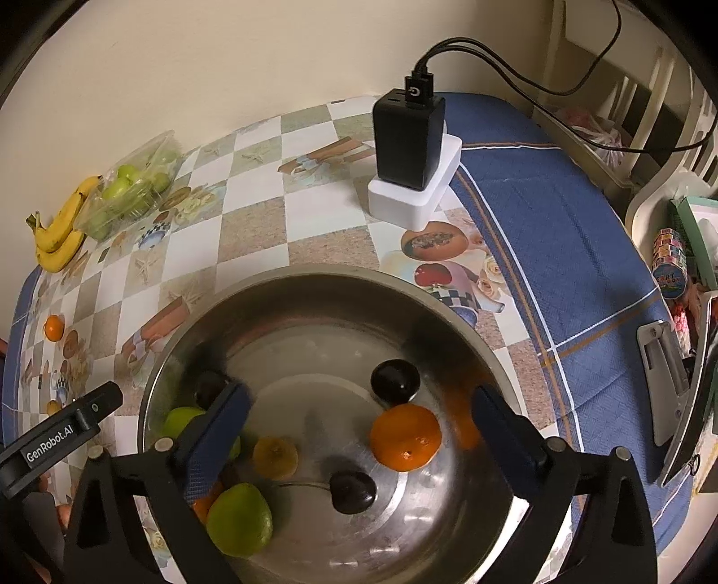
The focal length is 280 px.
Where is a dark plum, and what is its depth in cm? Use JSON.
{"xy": [395, 382], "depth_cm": 14.0}
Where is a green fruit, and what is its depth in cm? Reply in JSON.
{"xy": [240, 519], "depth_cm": 10.6}
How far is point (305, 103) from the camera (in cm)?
31.3
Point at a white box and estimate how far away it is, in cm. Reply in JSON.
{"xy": [403, 206], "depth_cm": 19.1}
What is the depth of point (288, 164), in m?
0.260
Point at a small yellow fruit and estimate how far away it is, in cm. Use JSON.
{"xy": [275, 456], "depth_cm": 13.0}
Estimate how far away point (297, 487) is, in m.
0.141
